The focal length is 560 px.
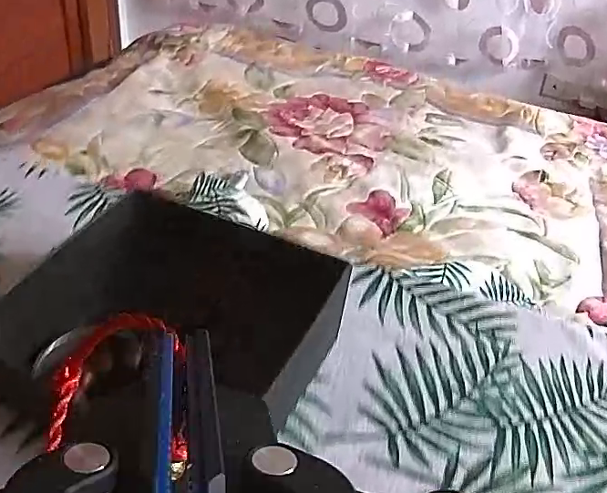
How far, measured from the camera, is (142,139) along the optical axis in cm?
96.6

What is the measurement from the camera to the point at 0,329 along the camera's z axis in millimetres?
223

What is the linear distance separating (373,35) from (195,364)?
205.5cm

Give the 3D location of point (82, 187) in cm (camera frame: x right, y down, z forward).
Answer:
(-16.3, -4.4, 39.2)

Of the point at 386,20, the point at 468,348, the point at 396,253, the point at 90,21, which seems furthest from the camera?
the point at 386,20

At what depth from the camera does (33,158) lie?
823 mm

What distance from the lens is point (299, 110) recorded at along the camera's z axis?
1.15m

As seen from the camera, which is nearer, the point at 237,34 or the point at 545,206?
the point at 545,206

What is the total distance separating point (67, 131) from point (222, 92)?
0.38 m

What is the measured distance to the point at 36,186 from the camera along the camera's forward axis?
0.39 metres

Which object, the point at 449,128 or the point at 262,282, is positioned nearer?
the point at 262,282

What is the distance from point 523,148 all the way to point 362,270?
905 mm

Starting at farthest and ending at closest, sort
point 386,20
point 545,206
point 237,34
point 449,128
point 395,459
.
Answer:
1. point 386,20
2. point 237,34
3. point 449,128
4. point 545,206
5. point 395,459

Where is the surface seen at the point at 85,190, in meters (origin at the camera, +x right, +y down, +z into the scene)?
(-0.160, -0.041, 0.390)

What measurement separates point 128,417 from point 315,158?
3.024 ft

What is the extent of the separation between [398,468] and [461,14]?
1908 millimetres

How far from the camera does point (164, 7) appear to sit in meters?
2.14

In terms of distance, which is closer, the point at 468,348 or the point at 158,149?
the point at 468,348

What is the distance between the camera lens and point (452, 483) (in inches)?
9.30

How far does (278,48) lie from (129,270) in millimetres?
1182

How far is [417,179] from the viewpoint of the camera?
0.98 meters

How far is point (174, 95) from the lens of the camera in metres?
1.13

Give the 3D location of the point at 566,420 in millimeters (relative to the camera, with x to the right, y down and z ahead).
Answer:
(143, 91, 265)
